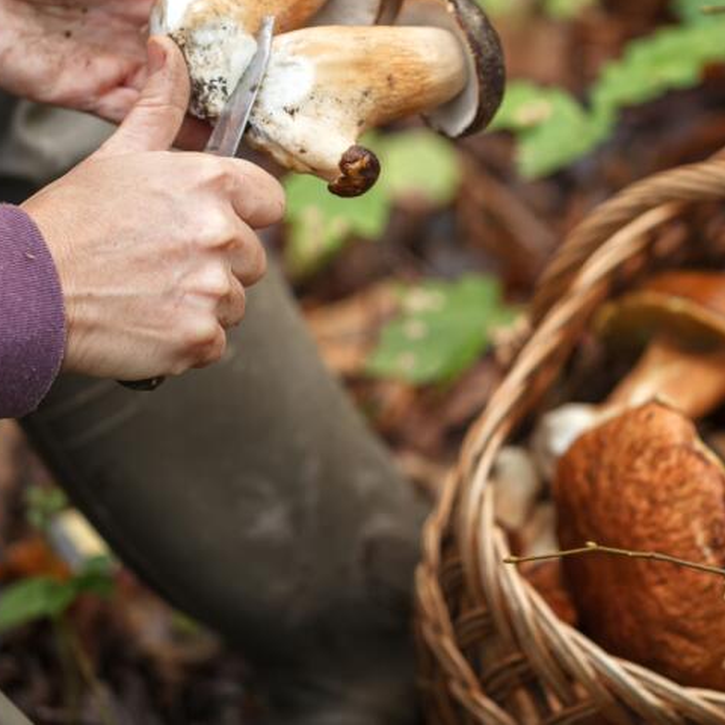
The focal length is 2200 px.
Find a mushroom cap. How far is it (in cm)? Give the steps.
Location: (653, 515)
Edge pixels: (617, 419), (692, 684)
Apparent size = √((692 − 617)² + (684 − 419)²) = 275 px
Real size ≈ 13.1 cm
Distance = focal length × real size / apparent size = 2200 × 13.1 / 275 = 104.8 cm
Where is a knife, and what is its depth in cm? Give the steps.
Location: (233, 129)
Edge pixels: (139, 388), (269, 17)
Apparent size = √((269 − 139)² + (388 − 17)²) = 393 px
Real size ≈ 17.4 cm
Distance = focal length × real size / apparent size = 2200 × 17.4 / 393 = 97.4 cm
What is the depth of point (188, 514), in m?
1.134
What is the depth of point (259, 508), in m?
1.154
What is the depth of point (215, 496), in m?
1.137
